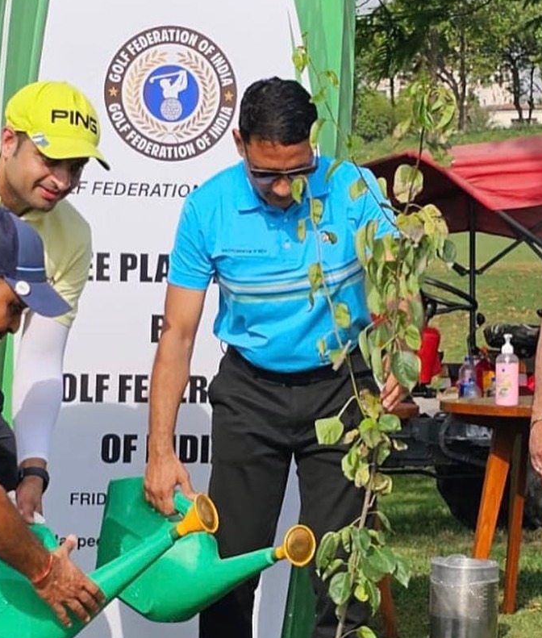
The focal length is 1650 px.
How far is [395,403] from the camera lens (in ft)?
14.2

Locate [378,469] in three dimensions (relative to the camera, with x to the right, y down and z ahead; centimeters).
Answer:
(27, 38, 421)

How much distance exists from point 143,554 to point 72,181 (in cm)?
99

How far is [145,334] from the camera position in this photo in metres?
5.27

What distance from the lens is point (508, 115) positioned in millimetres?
68543

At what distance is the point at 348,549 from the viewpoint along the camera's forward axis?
4037 millimetres

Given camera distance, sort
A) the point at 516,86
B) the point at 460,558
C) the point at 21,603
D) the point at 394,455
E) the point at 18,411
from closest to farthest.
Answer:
the point at 21,603 < the point at 18,411 < the point at 460,558 < the point at 394,455 < the point at 516,86

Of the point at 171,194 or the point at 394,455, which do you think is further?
the point at 394,455

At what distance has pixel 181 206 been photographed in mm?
5250

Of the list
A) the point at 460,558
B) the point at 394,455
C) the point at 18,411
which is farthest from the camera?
the point at 394,455

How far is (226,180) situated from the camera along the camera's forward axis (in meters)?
4.76

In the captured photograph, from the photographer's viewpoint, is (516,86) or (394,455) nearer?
(394,455)

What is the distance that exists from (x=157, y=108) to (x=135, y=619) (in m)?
1.64

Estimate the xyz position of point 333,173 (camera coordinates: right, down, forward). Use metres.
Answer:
(0.17, -0.40, 4.56)

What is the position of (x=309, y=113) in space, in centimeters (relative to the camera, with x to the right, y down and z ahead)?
(10, -56, 445)

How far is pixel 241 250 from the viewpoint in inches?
184

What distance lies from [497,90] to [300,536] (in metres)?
57.8

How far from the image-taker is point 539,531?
920cm

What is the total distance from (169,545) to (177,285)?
3.18 ft

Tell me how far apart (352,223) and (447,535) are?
15.5ft

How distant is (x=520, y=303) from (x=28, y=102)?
17323 millimetres

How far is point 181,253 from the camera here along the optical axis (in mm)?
4783

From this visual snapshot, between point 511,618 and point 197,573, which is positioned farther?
point 511,618
